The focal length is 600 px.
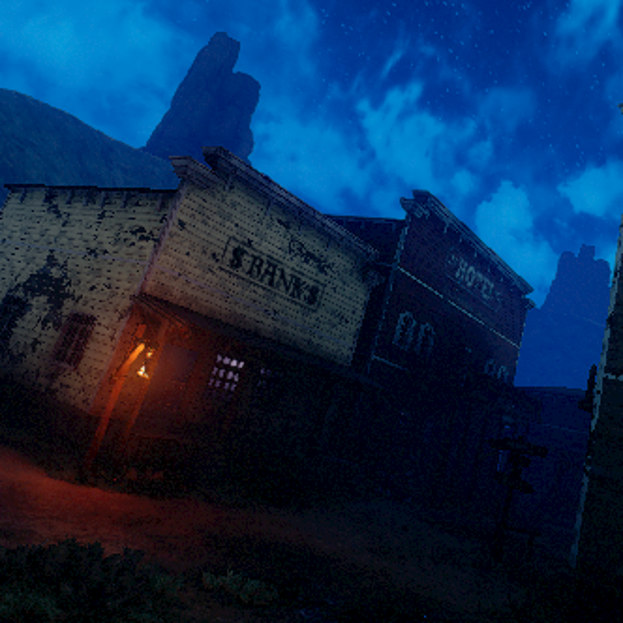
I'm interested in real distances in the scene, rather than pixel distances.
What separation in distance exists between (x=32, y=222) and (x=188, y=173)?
778cm

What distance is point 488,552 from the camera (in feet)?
60.9

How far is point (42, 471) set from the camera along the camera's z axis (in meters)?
14.2

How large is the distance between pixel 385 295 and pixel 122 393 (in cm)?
1232

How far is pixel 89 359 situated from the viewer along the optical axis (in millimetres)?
17542

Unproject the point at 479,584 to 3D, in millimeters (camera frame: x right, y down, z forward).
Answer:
(3873, 6028, 14326)

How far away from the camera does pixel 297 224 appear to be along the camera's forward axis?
2119 cm

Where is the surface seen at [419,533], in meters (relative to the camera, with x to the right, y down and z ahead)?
(3.29, 6.37, 18.66)

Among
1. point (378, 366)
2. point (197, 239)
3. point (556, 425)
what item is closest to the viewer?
point (197, 239)

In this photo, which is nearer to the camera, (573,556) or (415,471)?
(573,556)

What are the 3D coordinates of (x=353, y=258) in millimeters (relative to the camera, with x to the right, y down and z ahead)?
(1747, -2176, 23842)

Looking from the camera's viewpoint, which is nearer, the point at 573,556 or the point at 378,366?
the point at 573,556

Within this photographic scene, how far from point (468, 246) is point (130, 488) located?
21.9 meters

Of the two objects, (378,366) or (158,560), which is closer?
(158,560)

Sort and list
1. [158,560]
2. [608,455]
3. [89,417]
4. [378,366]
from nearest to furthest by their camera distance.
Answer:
[158,560]
[608,455]
[89,417]
[378,366]

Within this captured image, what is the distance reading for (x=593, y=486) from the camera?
509 inches

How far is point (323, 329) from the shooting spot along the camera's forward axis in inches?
910

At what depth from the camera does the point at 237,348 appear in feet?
55.8

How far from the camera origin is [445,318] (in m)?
30.4

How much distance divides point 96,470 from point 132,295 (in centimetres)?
436

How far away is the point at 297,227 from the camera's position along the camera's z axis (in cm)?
2123

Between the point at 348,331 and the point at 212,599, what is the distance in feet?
50.8

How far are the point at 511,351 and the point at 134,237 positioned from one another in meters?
26.5
